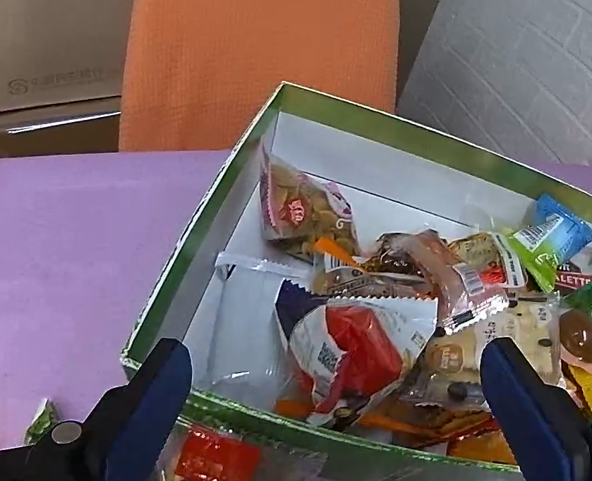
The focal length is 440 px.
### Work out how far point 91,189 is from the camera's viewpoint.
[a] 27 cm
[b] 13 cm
a

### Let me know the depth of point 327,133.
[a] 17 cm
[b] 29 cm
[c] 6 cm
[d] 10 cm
b

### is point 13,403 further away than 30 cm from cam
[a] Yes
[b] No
b

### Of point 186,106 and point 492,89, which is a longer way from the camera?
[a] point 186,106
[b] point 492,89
b

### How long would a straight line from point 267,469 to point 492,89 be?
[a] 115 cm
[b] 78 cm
b

